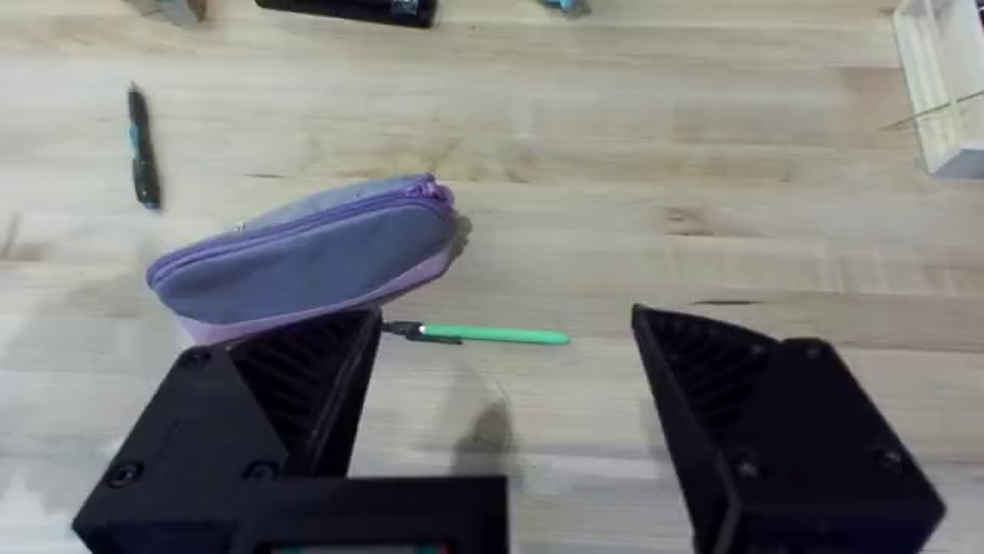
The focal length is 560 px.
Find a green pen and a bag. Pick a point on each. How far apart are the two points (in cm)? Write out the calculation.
Green pen: pixel (418, 331), depth ≈ 43.7 cm
Bag: pixel (340, 251), depth ≈ 39.1 cm
Difference across the image ≈ 7.7 cm
Depth difference = 43.7 − 39.1 = 4.6 cm
Distance = √(difference across the image² + depth difference²) = √(7.7² + 4.6²) = 9.0 cm
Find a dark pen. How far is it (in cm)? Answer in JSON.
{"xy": [145, 166], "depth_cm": 50.3}
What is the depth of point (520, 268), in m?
0.46
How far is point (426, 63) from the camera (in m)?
0.55
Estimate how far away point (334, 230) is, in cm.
38.1
